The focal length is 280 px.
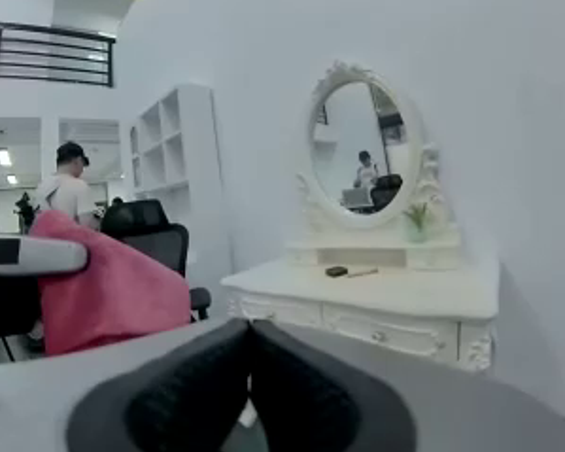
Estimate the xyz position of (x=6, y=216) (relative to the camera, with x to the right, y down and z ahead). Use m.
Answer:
(-6.212, 0.040, 4.811)

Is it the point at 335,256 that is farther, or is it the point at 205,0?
the point at 205,0

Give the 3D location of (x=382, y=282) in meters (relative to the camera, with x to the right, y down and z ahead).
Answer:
(0.336, 0.194, 0.951)

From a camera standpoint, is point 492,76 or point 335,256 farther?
point 335,256

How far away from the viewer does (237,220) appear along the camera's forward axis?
6.008 feet

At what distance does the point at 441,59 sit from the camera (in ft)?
2.972

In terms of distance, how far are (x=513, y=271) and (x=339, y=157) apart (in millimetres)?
844

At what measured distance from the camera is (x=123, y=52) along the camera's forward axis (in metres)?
2.763

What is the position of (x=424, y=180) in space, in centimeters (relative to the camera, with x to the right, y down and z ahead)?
(54.1, -15.9, 102.7)

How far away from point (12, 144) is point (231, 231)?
3.990 m

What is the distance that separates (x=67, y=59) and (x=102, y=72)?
514 mm

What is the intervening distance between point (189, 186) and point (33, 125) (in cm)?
275.4

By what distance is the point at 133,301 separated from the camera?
22.5cm

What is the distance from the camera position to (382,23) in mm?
1002

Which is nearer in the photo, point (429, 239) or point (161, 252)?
point (429, 239)

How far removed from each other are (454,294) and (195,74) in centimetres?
209.1

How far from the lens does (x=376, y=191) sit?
1199mm

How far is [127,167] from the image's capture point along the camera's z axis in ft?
7.832

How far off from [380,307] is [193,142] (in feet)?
4.831

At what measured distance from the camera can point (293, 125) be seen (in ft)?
4.626

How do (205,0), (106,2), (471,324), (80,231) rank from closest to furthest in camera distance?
(80,231)
(471,324)
(205,0)
(106,2)

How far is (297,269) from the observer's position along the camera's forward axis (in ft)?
4.185

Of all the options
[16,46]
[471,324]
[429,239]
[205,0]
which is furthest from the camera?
[16,46]
